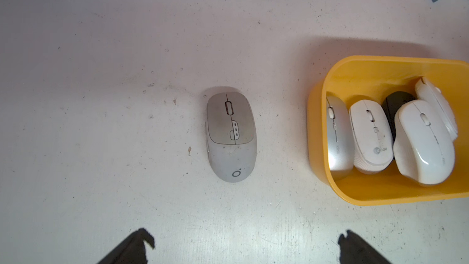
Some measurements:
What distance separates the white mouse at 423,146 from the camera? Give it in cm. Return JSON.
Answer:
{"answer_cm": 25.8}
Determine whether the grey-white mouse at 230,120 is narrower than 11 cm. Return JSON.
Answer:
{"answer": true}
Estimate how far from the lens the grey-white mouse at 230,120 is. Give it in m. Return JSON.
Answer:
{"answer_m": 0.253}
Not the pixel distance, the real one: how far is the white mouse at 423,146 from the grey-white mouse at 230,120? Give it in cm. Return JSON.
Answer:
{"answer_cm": 24.0}
